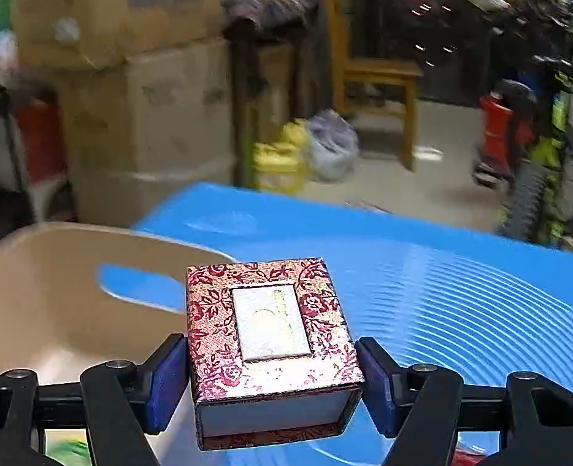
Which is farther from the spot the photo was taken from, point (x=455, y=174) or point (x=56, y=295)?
point (x=455, y=174)
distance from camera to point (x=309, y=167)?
roughly 1726 mm
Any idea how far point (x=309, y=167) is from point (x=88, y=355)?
roughly 1443 mm
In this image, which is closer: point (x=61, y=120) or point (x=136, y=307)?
point (x=136, y=307)
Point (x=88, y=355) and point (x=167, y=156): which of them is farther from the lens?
point (x=167, y=156)
